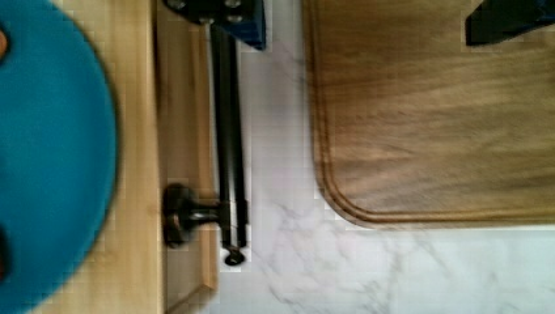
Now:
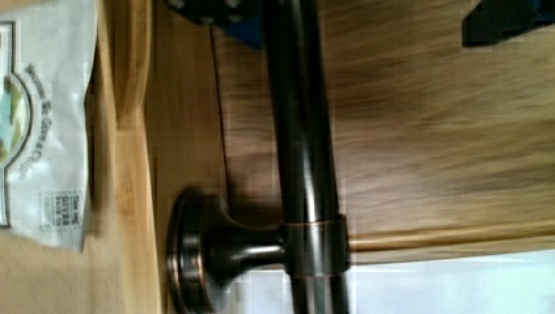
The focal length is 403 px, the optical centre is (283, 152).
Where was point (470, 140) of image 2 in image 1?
[511, 157]
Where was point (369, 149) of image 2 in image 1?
[449, 159]
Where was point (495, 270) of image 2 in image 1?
[523, 237]
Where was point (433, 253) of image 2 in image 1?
[487, 223]
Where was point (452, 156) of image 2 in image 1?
[500, 166]
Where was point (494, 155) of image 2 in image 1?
[525, 166]
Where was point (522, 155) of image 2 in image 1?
[542, 167]
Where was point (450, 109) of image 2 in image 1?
[500, 138]
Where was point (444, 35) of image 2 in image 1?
[497, 94]
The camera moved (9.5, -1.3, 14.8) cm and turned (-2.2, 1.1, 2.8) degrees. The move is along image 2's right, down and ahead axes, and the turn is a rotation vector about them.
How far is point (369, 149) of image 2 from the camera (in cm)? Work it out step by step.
Same point in image 1: (449, 159)
Lens distortion: small
With the camera's turn undone = (449, 159) rotated by (2.2, -1.1, -2.8) degrees = (440, 136)
Shift in x = 440 - 369 = 71 px
Pixels from centre = 440 - 283 = 157 px
Depth = (focal length * move right - pixels from centre * move ahead) / shift = (403 * 9.5 - 157 * 14.8) / 71 = (3828.5 - 2323.6) / 71 = 1504.9 / 71 = 21.2 cm
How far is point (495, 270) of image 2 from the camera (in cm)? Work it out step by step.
Same point in image 1: (523, 237)
Lens distortion: small
With the camera's turn undone = (523, 237) rotated by (2.2, -1.1, -2.8) degrees = (514, 209)
Shift in y = 209 - 270 = -61 px
Pixels from centre = 209 - 152 = 57 px
Depth = (focal length * move down - pixels from centre * move ahead) / shift = (403 * (-1.3) - 57 * 14.8) / (-61) = (-523.9 - 843.6) / (-61) = -1367.5 / (-61) = 22.4 cm
